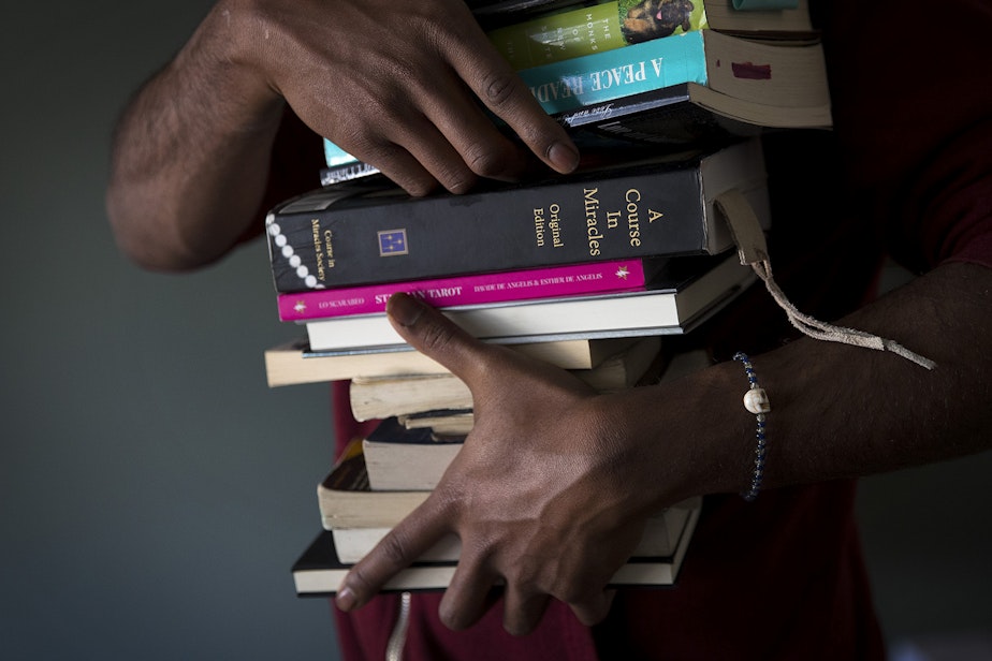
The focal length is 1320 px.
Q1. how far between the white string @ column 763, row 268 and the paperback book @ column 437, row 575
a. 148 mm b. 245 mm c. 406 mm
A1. b

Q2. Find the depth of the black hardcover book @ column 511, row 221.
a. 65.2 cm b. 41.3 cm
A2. a

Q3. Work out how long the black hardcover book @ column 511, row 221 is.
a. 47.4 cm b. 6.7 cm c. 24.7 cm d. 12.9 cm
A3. c

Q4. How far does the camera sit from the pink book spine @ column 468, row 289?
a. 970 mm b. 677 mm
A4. b

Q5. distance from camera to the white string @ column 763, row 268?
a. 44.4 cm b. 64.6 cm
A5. b

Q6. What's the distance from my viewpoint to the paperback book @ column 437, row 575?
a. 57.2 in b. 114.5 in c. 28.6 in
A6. c

